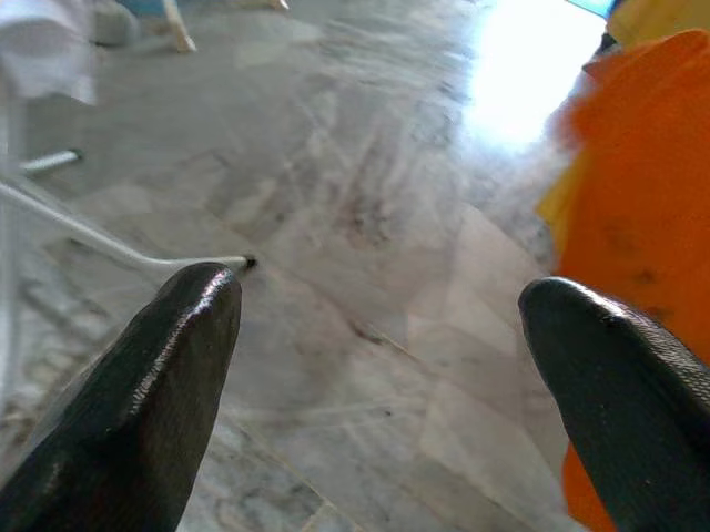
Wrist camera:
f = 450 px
Query: Depth to the floor at (366, 222), please.
A. 65 centimetres
B. 106 centimetres
Result: B. 106 centimetres
Query: Camera distance of the surface at (211, 220)?
A. 98 centimetres
B. 202 centimetres
Result: A. 98 centimetres
Query: At what distance from the camera does the surface at (415, 314) appear?
A. 374 centimetres
B. 93 centimetres
C. 752 centimetres
D. 186 centimetres
Result: B. 93 centimetres
